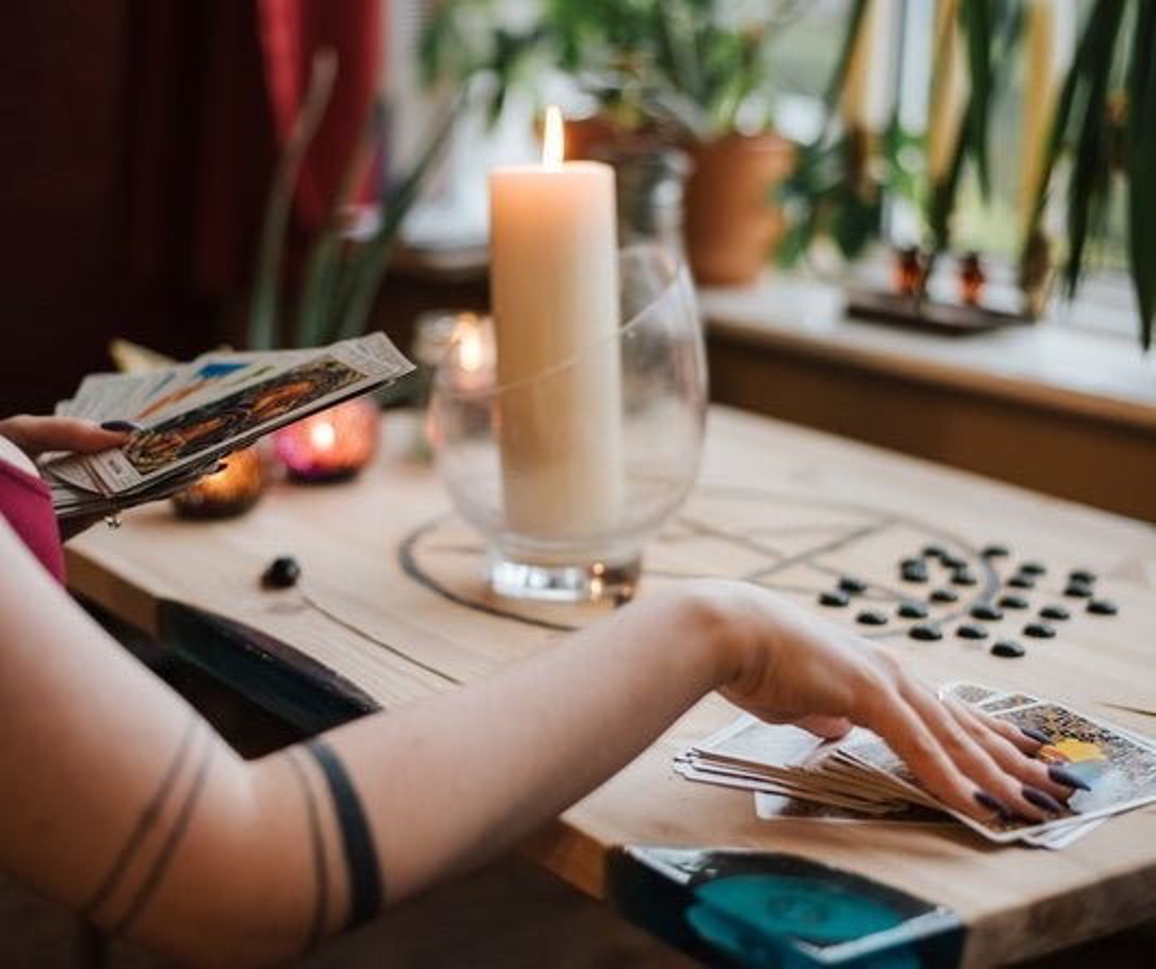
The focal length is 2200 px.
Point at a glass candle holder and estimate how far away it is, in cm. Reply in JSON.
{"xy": [578, 443], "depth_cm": 119.9}
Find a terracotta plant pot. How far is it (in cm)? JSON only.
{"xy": [734, 207], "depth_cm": 205.7}
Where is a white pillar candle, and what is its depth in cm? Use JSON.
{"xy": [556, 343], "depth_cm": 119.2}
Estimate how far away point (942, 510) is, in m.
1.402
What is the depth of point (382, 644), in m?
1.156
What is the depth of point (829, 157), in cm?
203.4
